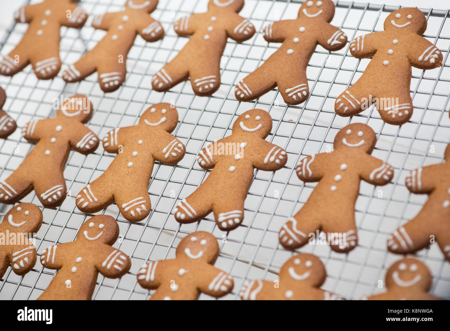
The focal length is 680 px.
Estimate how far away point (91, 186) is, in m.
0.550
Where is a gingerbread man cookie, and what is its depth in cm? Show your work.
Position in the image: (336, 188)
Edge pixels: (295, 248), (370, 127)
Size in the image = √((370 - 295)² + (248 - 127)²) = 142 px
Physical size ≈ 10.5 cm
Distance = focal length · physical size / size in the image = 680 · 10.5 / 142 = 50.3 cm
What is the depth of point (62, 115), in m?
0.605
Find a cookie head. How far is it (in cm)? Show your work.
Position in the image: (304, 270)
Edge pixels: (281, 268), (326, 272)
Size in the image = √((326 - 281)² + (272 - 268)²) = 45 px
Physical size ≈ 3.2 cm
Distance = focal length · physical size / size in the image = 680 · 3.2 / 45 = 48.4 cm
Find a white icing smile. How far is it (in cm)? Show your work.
Position in the image: (403, 282)
Edge pixels: (392, 278), (418, 281)
Size in the image = √((418 - 392)² + (281 - 278)²) = 26 px
Physical size ≈ 1.8 cm
Distance = focal length · physical size / size in the image = 680 · 1.8 / 26 = 47.1 cm
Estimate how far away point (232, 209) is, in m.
0.510
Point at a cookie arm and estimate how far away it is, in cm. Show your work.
Position in the image: (214, 282)
Edge pixels: (200, 275), (232, 289)
Size in the image = √((232 - 200)² + (289 - 275)²) = 35 px
Physical size ≈ 2.4 cm
Distance = focal length · physical size / size in the image = 680 · 2.4 / 35 = 46.6 cm
